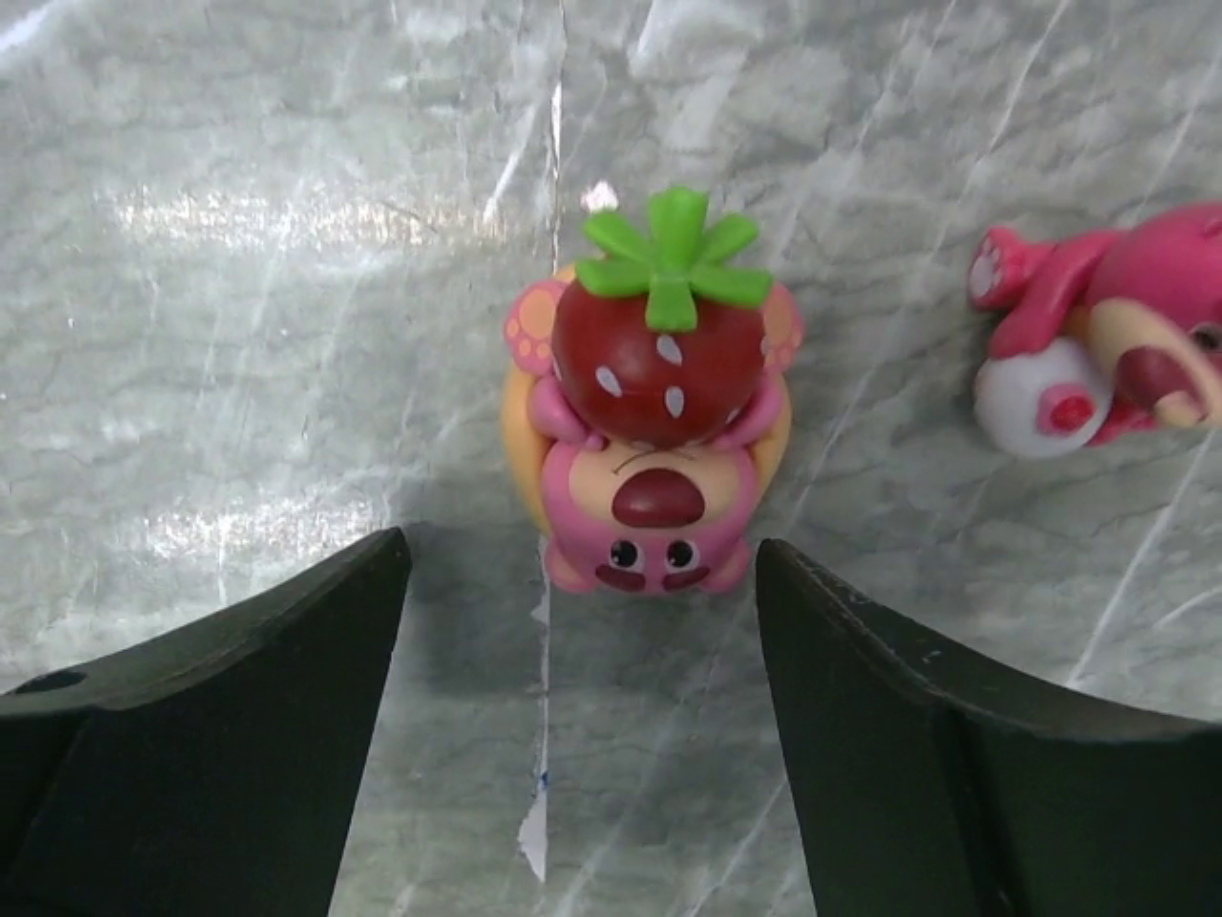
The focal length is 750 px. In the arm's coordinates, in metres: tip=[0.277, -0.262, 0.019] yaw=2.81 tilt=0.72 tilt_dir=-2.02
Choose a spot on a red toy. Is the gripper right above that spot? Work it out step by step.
Red toy: pixel (1104, 348)
Spot straight below the gripper: (578, 552)
Gap right in the picture ≈ 0.081 m
Gap up in the picture ≈ 0.041 m
Picture right, in the arm's axes = (cos(yaw), sin(yaw)) = (cos(2.81), sin(2.81)) = (-0.946, 0.326)
Picture up, in the arm's axes = (-sin(yaw), cos(yaw)) = (-0.326, -0.946)
Move = gap right · picture right + gap up · picture up = 0.081 · (-0.946, 0.326) + 0.041 · (-0.326, -0.946) = (-0.090, -0.012) m
Target = tip + move = (0.277, -0.262) + (-0.090, -0.012) = (0.187, -0.274) m
Length of the move = √((-0.090)² + (-0.012)²) = 0.091 m
Lined up (within 0.02 m)? 0.091 ≥ 0.02, so no
